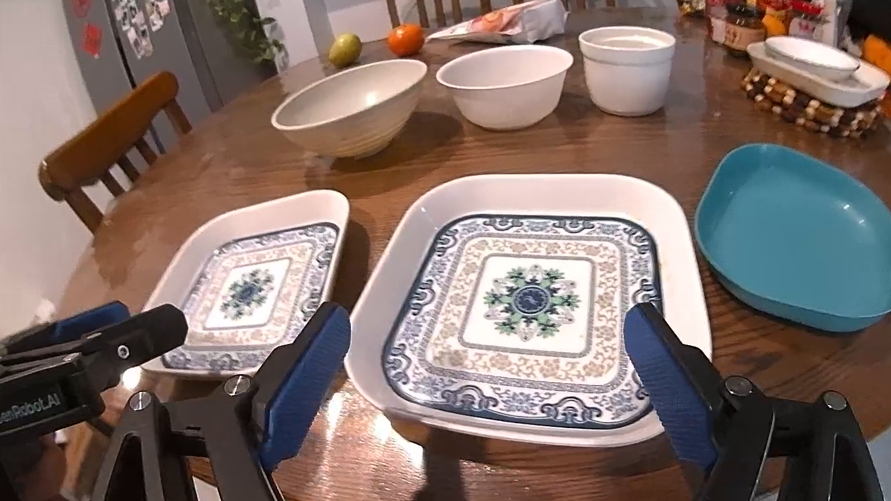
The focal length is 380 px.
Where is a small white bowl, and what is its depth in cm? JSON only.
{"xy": [502, 88], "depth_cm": 26.6}
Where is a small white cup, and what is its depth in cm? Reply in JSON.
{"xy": [627, 62], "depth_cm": 26.8}
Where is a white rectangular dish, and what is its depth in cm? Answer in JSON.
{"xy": [491, 307], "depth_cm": 17.0}
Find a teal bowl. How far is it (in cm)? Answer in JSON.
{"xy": [803, 242], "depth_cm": 15.8}
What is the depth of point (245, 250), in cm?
23.0
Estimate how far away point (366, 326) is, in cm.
15.7
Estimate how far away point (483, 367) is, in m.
0.145
